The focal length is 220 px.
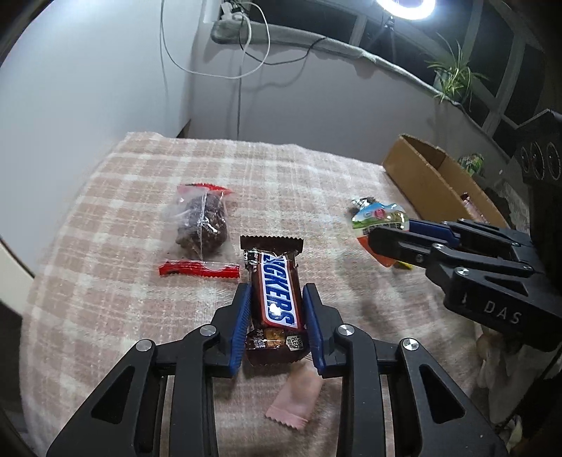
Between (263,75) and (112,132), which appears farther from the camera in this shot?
(263,75)

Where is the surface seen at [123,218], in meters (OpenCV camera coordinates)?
(-0.127, -0.013, 0.146)

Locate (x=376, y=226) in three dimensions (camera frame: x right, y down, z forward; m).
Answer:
(0.064, -0.004, 0.128)

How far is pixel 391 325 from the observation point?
0.445 feet

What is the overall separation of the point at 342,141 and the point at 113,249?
70.6 cm

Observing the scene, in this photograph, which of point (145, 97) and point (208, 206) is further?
point (145, 97)

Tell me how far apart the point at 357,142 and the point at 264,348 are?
73.1 centimetres

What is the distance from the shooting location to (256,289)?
0.106m

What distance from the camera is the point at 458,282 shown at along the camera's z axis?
69mm

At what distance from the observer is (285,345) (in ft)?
0.294

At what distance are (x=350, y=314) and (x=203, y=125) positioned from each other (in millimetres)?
663

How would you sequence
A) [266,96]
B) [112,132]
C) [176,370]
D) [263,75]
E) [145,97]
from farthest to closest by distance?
1. [266,96]
2. [263,75]
3. [145,97]
4. [112,132]
5. [176,370]

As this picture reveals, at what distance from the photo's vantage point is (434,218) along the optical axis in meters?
0.209

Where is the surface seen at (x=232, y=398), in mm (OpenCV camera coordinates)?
(-24, 88, 89)

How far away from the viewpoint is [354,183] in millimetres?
244

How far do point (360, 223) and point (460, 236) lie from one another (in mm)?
75

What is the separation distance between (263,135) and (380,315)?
62.9cm

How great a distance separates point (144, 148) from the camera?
0.676 feet

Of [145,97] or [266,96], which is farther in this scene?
[266,96]

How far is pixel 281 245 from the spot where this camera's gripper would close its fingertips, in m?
0.028

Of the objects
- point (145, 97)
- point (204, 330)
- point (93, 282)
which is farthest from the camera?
point (145, 97)

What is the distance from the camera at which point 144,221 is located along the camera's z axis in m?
0.150

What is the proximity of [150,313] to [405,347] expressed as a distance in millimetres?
133

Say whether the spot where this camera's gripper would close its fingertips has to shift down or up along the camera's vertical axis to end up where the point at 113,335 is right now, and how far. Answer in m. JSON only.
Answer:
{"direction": "down", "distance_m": 0.027}

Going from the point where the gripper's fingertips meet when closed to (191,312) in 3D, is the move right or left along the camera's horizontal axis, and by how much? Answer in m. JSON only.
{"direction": "left", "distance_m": 0.051}

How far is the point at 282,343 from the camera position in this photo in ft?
0.295

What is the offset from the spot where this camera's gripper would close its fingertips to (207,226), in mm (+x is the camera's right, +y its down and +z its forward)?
(-45, -39, 4)
